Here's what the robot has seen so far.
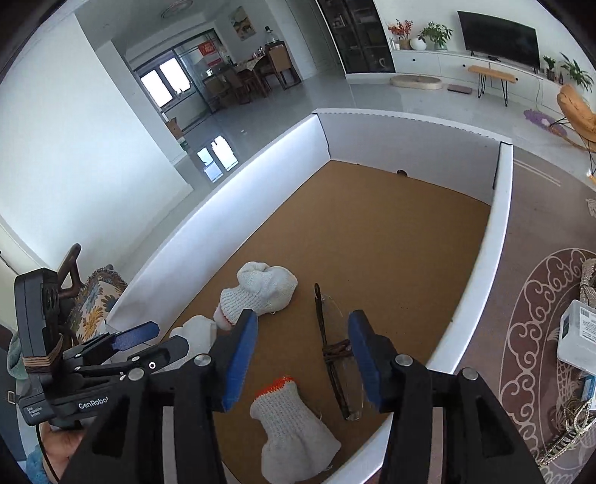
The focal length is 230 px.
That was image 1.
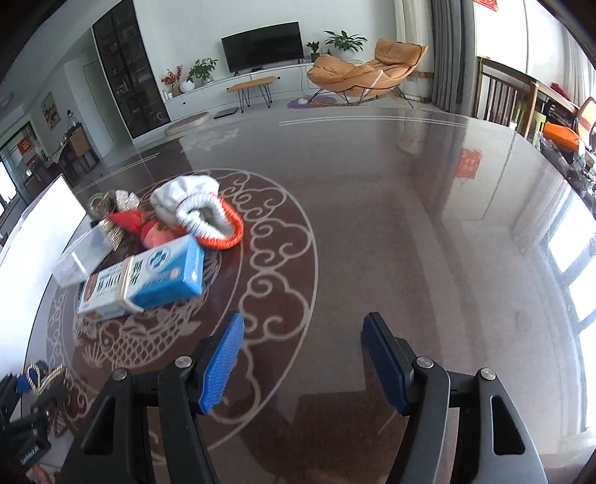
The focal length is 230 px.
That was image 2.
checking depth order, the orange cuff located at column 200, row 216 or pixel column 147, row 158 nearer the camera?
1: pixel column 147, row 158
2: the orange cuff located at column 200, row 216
2
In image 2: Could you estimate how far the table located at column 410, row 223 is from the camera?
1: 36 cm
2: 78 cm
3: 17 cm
3
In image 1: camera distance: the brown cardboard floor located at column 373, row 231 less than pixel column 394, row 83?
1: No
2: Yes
2
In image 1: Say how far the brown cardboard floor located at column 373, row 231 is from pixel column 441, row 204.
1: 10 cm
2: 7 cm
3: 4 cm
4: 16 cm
1
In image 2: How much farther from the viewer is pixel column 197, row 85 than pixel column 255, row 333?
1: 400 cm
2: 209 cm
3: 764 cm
2
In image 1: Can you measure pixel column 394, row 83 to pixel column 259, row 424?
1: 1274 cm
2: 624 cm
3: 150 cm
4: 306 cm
4
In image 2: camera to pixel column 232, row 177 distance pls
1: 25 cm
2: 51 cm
1
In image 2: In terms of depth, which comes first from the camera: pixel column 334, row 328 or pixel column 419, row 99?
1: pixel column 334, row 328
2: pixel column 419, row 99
1
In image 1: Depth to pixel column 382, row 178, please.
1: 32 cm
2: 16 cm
1
